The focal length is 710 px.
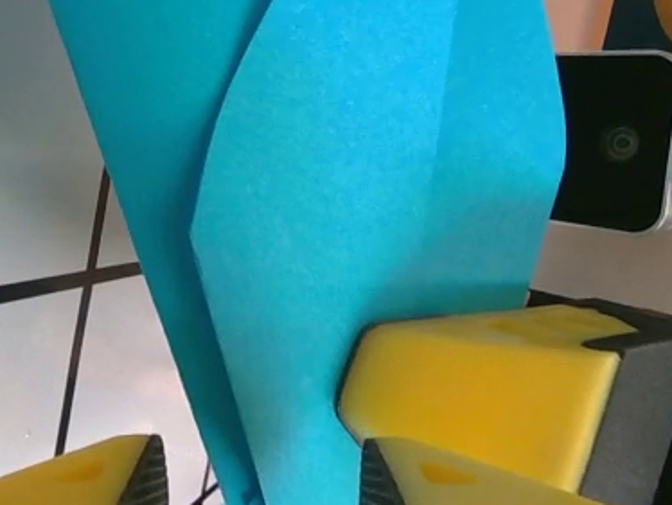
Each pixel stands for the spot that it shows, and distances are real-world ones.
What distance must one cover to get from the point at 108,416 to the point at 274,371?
10.3 centimetres

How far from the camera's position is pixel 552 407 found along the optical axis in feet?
0.36

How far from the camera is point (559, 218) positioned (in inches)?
7.21

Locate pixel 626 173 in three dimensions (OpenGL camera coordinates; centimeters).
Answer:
(6.8, 1.9, -17.6)

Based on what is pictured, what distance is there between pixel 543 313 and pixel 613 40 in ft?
1.92

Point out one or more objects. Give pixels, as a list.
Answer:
- paper [329,96]

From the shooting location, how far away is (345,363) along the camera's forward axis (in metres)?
0.11

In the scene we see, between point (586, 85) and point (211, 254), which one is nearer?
point (211, 254)

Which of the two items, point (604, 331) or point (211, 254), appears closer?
point (211, 254)

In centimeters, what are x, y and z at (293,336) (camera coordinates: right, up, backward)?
(-0.6, -1.2, -10.6)

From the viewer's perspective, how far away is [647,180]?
0.17 metres

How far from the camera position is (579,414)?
108 mm

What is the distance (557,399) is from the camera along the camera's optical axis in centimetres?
10.9

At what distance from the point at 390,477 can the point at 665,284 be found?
12.3 centimetres

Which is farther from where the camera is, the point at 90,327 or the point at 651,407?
the point at 90,327

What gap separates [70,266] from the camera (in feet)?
0.52

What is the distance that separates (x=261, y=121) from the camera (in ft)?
0.30

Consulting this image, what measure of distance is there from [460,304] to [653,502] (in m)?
0.07
